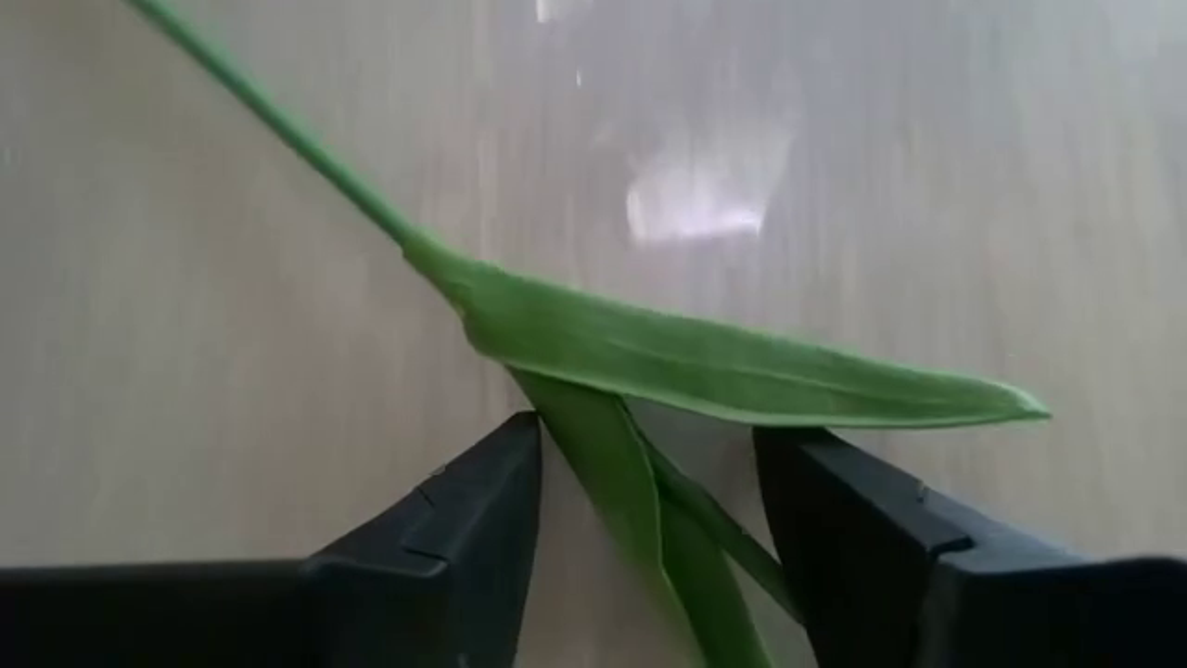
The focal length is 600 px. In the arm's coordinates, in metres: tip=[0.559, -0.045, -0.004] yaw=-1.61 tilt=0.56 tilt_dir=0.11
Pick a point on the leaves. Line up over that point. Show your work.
Leaves: pixel (638, 501)
Where the gripper would land: (662, 436)
Offset right in the picture ≈ -0.004 m
Offset up in the picture ≈ -0.010 m
Picture right, in the arm's axes = (cos(yaw), sin(yaw)) = (cos(-1.61), sin(-1.61)) = (-0.039, -0.999)
Picture up, in the arm's axes = (-sin(yaw), cos(yaw)) = (0.999, -0.039)
Move = offset right × picture right + offset up × picture up = -0.004 × (-0.039, -0.999) + (-0.010) × (0.999, -0.039) = (-0.010, 0.004) m
Goal = tip + move = (0.559, -0.045) + (-0.010, 0.004) = (0.549, -0.041) m
Length of the move = √((-0.010)² + 0.004²) = 0.011 m
Lined up before moving (within 0.02 m)? 0.011 < 0.02, so yes
